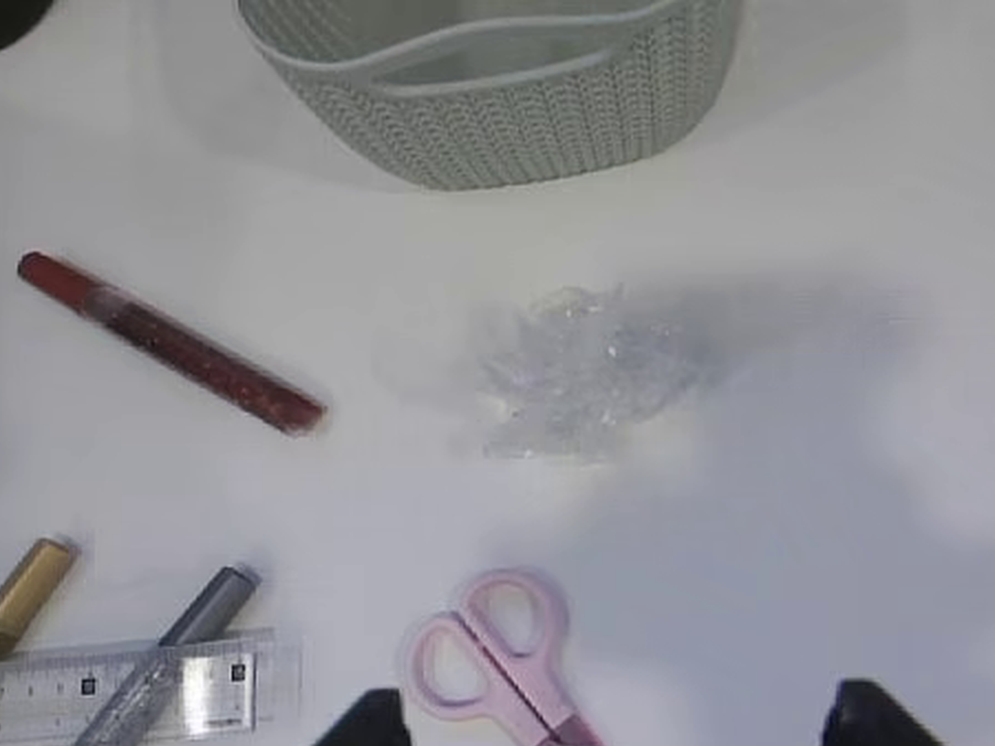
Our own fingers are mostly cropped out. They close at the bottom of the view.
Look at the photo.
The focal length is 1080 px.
Is the pink scissors at 550,742 to the gripper's left or to its right?
Answer:
left
Using the camera on the wrist, should the hand be nudged up or down to point right at the pink scissors at 550,742?
Answer:
down
How far in front of the end effector tip, along its axis, is the pink scissors at 550,742? Give it in centimeters. Digits only.
Answer:
17.3
Verify: TCP axis passes within 2 cm of the crumpled plastic sheet at 574,376. (yes/no)
Answer:
no
